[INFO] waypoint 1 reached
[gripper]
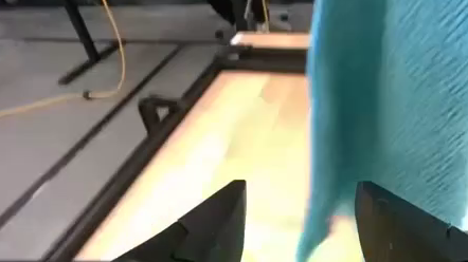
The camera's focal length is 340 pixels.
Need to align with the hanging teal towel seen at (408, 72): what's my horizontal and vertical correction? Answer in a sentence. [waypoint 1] Translate 1.3in right and 1.5in up.
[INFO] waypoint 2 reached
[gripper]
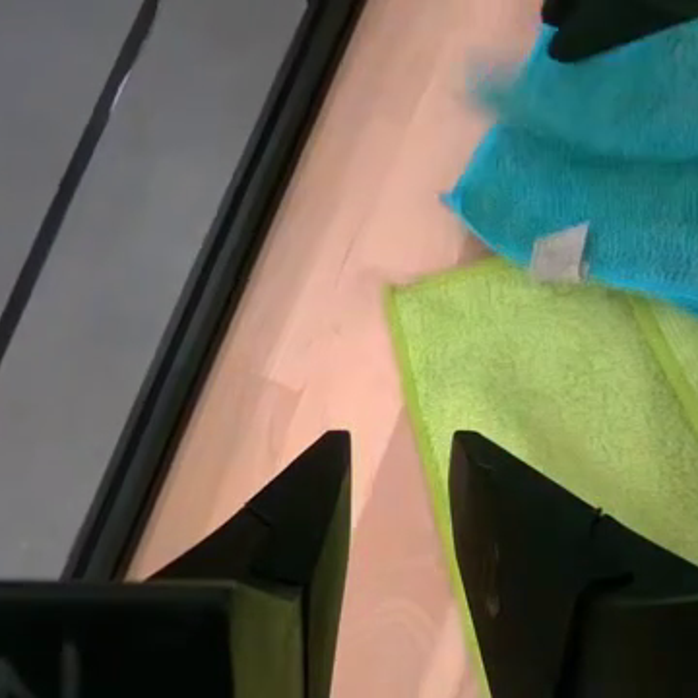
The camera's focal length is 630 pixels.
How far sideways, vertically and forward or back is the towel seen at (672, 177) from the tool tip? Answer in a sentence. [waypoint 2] 4.6in right, 1.5in up and 6.2in forward to get there.
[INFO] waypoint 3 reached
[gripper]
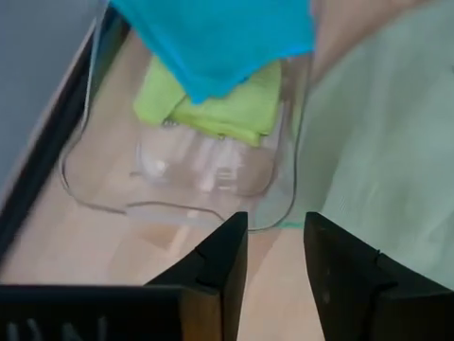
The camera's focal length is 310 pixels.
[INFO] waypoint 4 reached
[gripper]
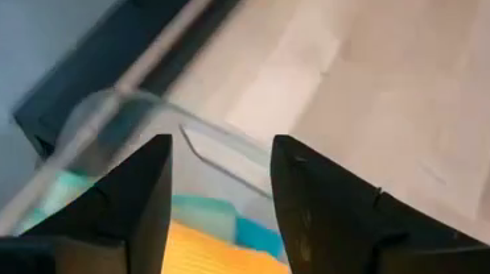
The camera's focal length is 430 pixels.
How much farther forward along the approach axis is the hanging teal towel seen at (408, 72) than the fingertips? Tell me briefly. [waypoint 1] Close to 0.4in.
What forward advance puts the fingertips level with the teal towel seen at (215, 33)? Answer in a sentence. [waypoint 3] That'd be 6.8in.
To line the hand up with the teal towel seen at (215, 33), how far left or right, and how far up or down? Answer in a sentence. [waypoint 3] That's 1.5in left and 3.0in up.
